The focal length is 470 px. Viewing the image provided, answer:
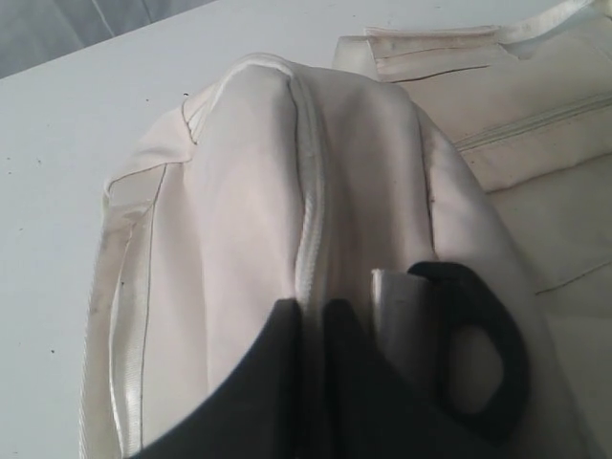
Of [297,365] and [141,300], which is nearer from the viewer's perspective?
[297,365]

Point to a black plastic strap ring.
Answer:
(507,355)

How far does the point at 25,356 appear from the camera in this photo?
28.4 centimetres

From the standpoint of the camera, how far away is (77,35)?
44.3 centimetres

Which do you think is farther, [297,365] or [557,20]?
[557,20]

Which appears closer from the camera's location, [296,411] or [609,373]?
[296,411]

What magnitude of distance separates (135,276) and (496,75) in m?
0.275

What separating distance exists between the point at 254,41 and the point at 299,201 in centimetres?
34.1

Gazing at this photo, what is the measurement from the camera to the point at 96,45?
0.459 meters

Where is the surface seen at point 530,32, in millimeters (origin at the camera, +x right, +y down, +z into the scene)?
(177, -138, 373)

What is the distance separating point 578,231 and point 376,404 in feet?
0.836

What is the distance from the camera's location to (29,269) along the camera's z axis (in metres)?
0.320

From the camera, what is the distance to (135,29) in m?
0.460

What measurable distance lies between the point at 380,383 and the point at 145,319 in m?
0.219

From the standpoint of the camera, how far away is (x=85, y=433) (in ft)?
0.808

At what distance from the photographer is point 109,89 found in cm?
42.0

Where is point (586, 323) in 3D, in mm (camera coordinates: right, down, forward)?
(145, 60, 245)

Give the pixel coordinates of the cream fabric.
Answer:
(250, 191)

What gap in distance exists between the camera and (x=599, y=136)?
307 millimetres
